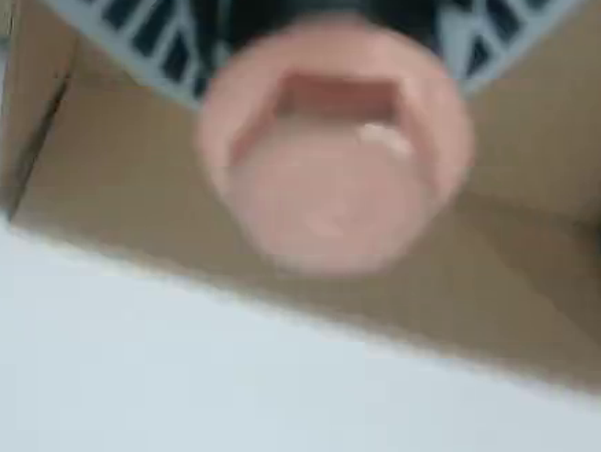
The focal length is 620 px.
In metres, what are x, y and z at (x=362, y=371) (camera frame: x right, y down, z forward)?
(0.031, 0.073, 0.319)

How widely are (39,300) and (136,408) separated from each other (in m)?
0.08

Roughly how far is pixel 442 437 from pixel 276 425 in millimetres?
78

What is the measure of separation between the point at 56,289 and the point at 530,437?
0.25 meters

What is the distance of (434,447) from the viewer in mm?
299

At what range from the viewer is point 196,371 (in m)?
0.32

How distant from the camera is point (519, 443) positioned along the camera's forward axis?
30.1 centimetres

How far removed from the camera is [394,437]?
300 mm

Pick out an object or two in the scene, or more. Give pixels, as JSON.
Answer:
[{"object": "cardboard box", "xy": [291, 279]}]

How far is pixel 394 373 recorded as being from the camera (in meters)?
0.32

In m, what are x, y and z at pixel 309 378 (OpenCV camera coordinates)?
(0.004, 0.076, 0.317)

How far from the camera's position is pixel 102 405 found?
0.31 m

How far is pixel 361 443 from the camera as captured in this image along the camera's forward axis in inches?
11.78

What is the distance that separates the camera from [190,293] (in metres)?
0.34

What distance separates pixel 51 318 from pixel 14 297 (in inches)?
0.91
